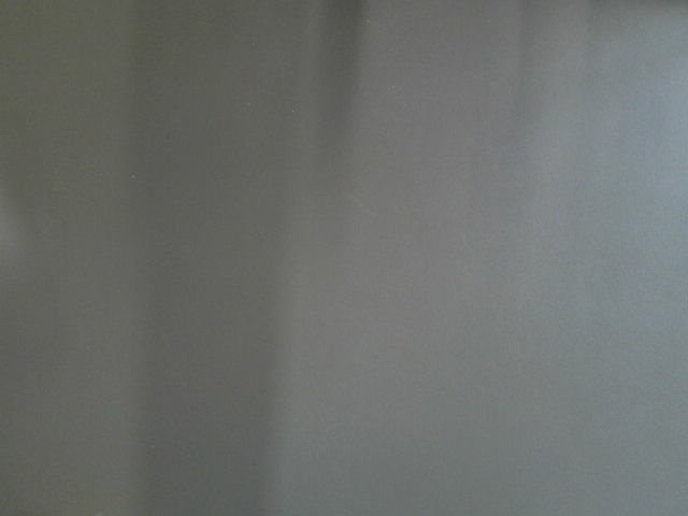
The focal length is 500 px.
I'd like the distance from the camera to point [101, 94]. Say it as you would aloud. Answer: Thirty-one centimetres.
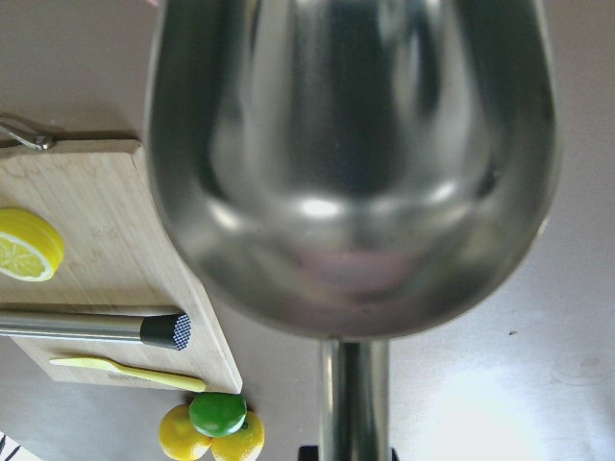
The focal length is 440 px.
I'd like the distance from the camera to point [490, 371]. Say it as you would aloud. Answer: Forty-four centimetres.
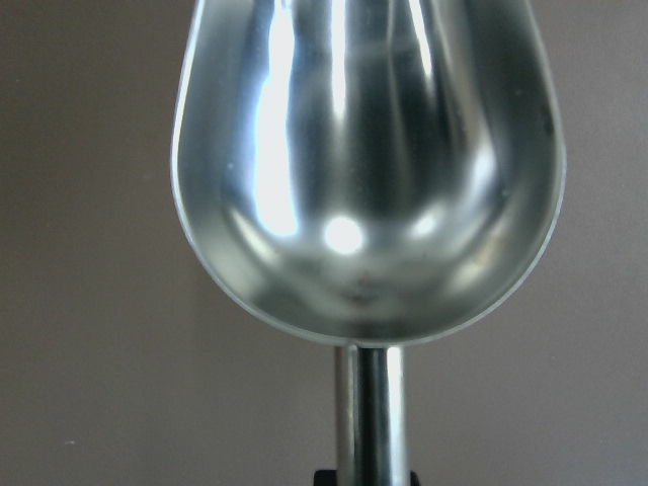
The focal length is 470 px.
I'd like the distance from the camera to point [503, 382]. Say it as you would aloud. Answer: Thirty-one centimetres.
